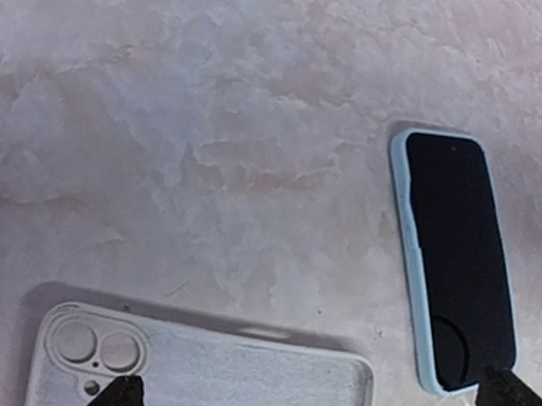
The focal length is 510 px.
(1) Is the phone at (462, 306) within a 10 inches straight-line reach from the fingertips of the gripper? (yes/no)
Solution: yes
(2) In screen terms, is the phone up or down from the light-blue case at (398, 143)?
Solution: down
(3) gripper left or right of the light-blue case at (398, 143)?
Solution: left
